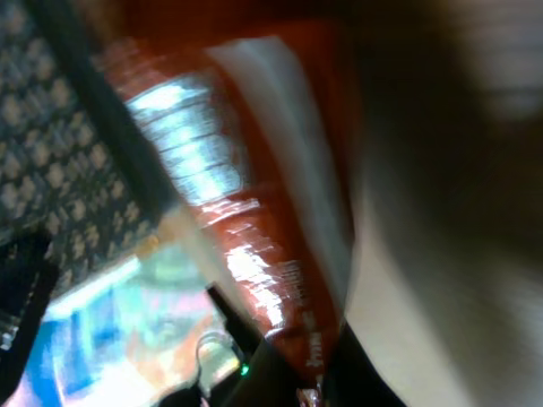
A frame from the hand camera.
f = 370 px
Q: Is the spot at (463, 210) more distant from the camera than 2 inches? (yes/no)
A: yes
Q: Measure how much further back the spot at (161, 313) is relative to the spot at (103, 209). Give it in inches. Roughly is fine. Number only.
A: 26
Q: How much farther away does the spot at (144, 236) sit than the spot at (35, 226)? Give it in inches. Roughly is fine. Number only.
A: 3
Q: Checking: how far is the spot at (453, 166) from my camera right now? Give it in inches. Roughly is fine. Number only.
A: 3
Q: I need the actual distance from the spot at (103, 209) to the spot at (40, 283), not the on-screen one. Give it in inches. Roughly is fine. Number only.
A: 8
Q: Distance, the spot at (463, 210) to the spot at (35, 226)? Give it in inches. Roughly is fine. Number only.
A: 17
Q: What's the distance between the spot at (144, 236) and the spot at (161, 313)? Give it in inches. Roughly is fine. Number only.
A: 27
